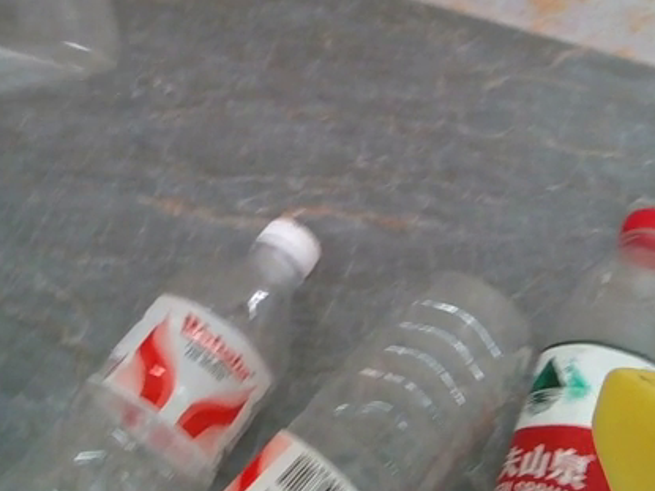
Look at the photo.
A lid slides in horizontally and hides the white-capped bottle seen at (199,368) only after hiding the red-capped bottle seen at (567,436). From which side of the image does it enter: right or left?
A. left
B. right
Answer: B
Is a rightward sweep from the image centre the one that risks meeting the white-capped bottle seen at (199,368)?
A. no
B. yes
Answer: A
